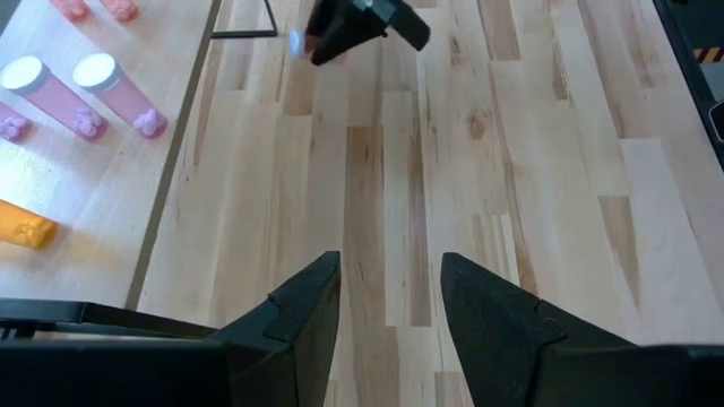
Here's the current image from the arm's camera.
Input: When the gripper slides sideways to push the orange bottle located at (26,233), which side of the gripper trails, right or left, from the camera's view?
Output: right
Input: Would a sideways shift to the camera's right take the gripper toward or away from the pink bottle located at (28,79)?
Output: away from
